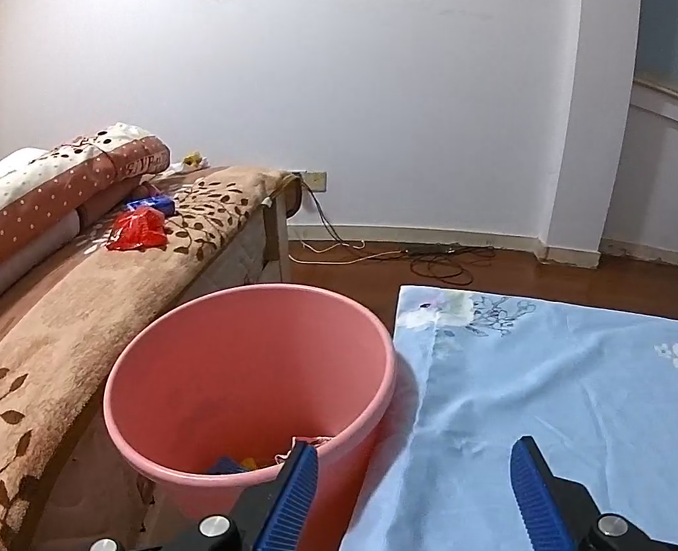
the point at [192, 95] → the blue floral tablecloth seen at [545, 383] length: 1882mm
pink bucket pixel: [248, 396]
